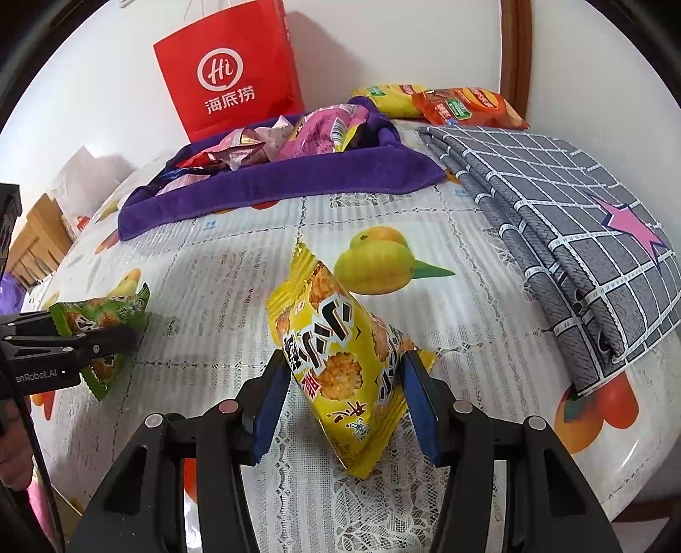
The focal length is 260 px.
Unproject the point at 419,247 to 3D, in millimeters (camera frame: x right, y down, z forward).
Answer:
(52, -29, 177)

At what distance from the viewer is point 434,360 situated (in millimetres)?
125

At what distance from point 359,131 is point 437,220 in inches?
4.70

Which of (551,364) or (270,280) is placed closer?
(551,364)

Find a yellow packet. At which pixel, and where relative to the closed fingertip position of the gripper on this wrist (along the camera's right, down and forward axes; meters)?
(337,361), offset (-0.004, -0.011, -0.039)

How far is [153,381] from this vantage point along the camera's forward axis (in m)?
0.130

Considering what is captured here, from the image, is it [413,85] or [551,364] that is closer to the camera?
[551,364]

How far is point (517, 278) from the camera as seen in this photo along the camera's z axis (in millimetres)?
149

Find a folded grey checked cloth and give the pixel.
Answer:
[575,220]

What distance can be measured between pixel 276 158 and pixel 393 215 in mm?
166

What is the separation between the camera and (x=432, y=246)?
0.177 metres

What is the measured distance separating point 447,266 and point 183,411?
0.614 ft

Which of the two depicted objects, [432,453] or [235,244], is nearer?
[432,453]

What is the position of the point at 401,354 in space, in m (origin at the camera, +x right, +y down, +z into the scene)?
(0.024, 0.029, 0.111)

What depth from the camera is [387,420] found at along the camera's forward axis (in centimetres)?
10.2

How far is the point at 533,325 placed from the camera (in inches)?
5.02

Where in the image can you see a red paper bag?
[230, 77]

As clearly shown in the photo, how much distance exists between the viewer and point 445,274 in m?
0.160

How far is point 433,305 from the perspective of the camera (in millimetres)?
146

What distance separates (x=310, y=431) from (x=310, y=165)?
0.677 feet
